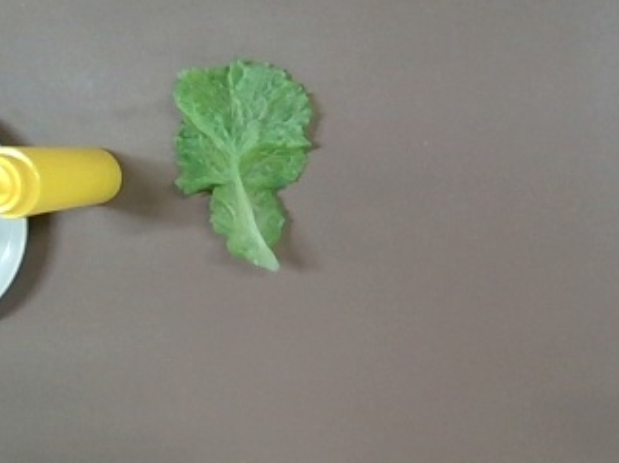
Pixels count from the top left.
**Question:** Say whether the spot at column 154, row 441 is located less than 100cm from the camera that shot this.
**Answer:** Yep.

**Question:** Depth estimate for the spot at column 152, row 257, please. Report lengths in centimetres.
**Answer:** 63.5cm.

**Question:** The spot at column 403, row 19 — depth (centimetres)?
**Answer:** 58.2cm.

